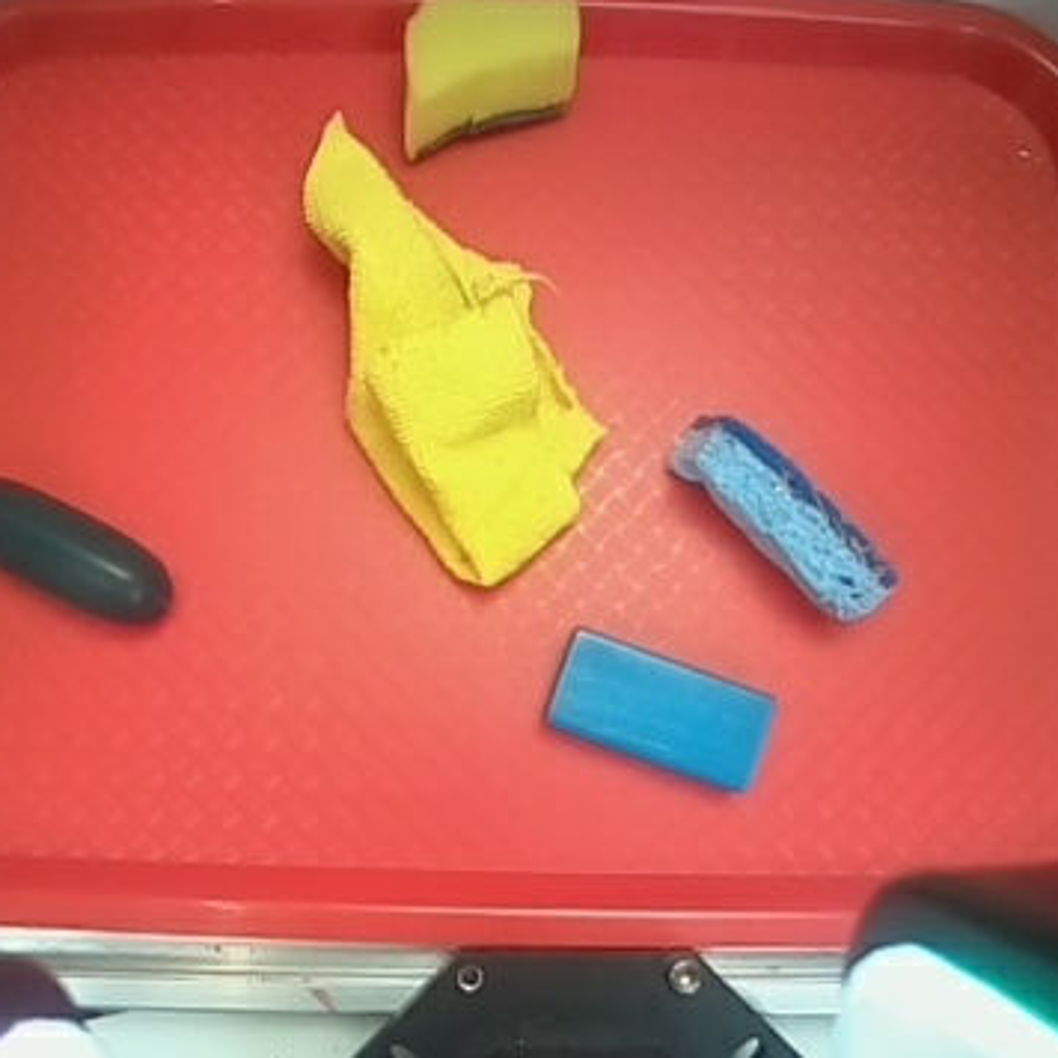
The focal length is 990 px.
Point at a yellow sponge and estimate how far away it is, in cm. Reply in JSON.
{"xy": [488, 63], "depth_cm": 29.8}
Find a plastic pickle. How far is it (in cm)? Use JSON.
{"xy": [57, 551], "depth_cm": 28.0}
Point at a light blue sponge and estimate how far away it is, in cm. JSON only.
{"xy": [783, 515], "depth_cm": 28.2}
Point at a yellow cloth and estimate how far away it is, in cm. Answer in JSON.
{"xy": [435, 387], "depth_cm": 27.0}
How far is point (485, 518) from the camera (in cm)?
28.3
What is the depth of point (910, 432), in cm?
30.6
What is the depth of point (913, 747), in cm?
29.6
